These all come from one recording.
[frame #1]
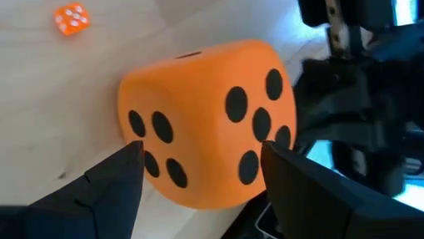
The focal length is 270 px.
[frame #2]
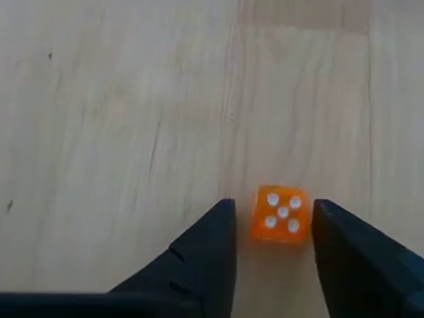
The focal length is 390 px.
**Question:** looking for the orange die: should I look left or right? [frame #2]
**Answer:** right

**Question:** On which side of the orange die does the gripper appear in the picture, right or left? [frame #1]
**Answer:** right

